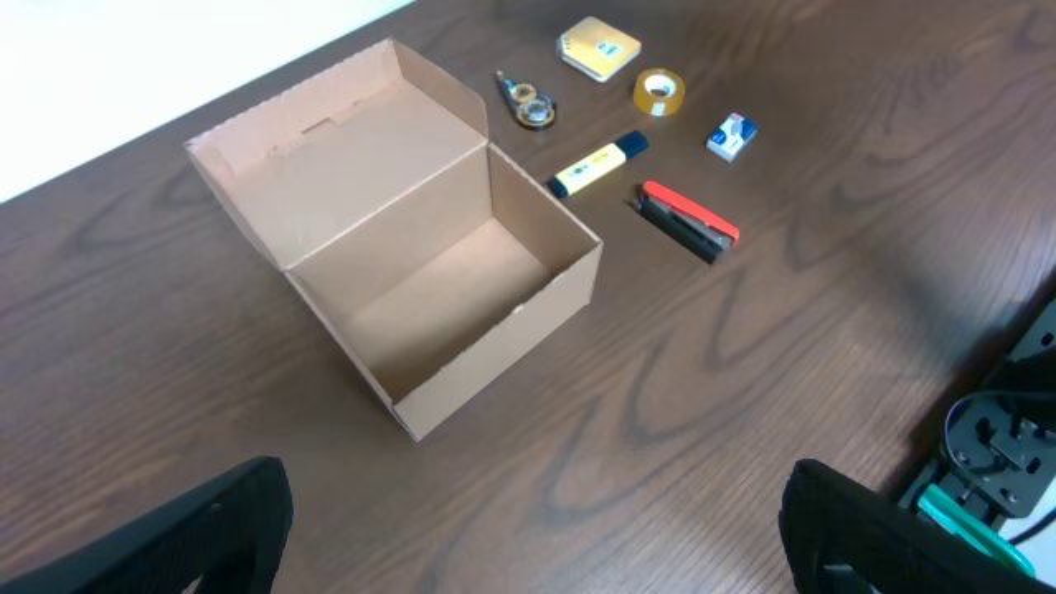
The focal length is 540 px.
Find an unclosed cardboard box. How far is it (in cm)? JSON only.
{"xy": [434, 256], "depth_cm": 50.3}
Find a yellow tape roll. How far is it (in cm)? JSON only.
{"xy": [657, 84], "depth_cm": 60.4}
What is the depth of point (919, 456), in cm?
42.9
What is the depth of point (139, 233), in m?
0.52
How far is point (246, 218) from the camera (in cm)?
41.6
